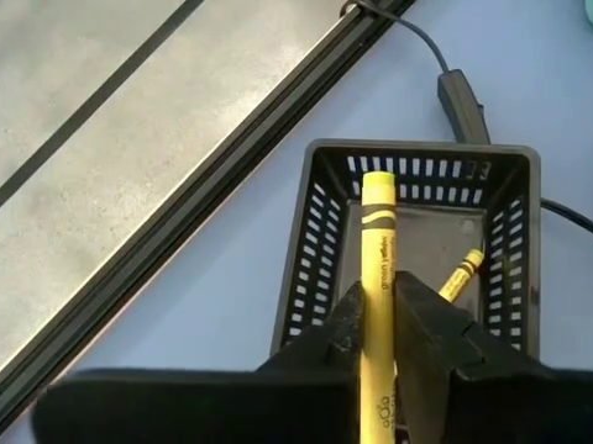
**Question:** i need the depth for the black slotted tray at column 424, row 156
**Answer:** 7.7 in

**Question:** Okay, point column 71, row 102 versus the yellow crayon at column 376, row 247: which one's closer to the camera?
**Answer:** the yellow crayon at column 376, row 247

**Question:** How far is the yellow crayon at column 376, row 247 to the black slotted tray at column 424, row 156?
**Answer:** 4.4 in

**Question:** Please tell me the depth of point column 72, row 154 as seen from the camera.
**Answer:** 57.5 in

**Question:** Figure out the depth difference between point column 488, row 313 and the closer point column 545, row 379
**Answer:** 6.3 in

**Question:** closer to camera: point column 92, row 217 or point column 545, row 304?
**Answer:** point column 545, row 304

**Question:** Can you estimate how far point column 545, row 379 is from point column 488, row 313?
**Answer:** 7.1 in

